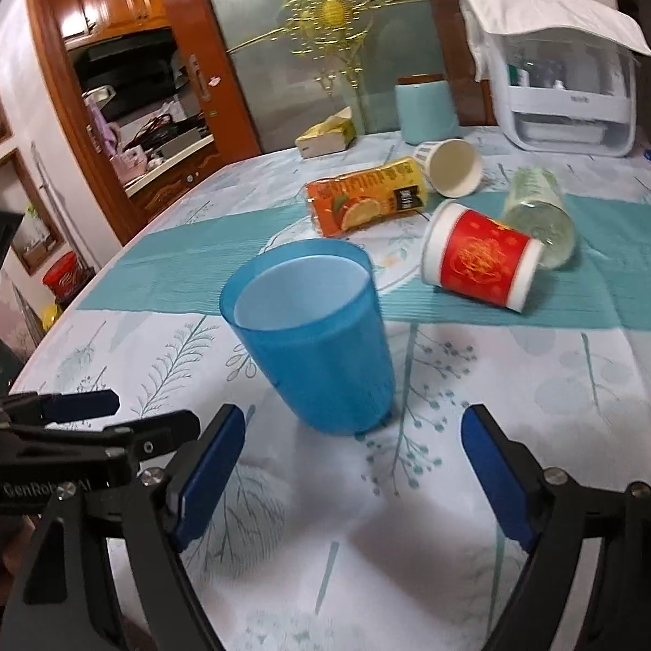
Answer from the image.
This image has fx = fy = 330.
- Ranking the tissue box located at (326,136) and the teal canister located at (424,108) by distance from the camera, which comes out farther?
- The tissue box.
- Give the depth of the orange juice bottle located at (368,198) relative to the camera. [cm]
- Around 32.6 centimeters.
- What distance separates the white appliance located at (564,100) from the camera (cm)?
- Around 34.8 centimeters.
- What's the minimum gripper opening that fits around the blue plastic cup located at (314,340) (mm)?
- I'd estimate 59 millimeters.
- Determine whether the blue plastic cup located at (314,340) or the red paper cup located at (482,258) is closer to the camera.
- It looks like the blue plastic cup is nearer.
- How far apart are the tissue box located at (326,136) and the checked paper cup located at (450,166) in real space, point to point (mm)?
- roughly 349 millimeters
